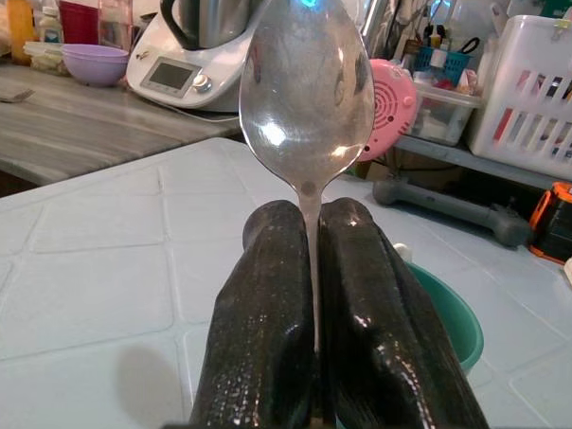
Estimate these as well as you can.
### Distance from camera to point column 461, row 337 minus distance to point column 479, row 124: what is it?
-16.0 in.

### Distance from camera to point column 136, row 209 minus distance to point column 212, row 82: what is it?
-15.2 in.

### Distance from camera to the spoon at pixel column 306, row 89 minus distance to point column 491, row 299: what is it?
-10.4 in.

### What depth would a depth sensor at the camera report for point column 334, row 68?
4.3 in.

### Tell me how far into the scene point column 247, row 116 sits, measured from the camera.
4.6 in.

